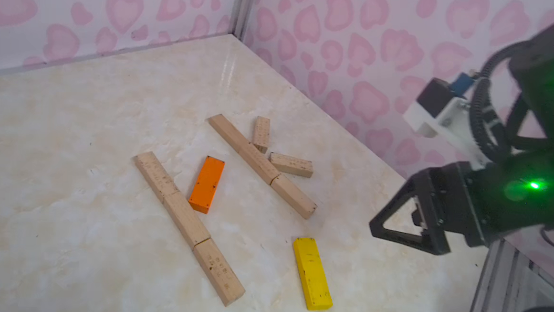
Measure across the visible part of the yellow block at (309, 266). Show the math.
True span ≈ 9.1 cm
Opposite edges: (303, 238), (320, 309)
Span in pixels = √((320 - 303)² + (309 - 238)²) = 73 px
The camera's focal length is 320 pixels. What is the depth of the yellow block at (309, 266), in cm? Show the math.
Distance from the camera = focal length · true span / span in pixels = 320 · 9.1 / 73 = 39.9 cm
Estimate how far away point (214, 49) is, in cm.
70.6
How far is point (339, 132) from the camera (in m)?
0.672
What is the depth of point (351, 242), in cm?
49.2
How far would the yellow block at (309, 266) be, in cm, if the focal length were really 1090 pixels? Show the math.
Distance from the camera = focal length · true span / span in pixels = 1090 · 9.1 / 73 = 135.9 cm
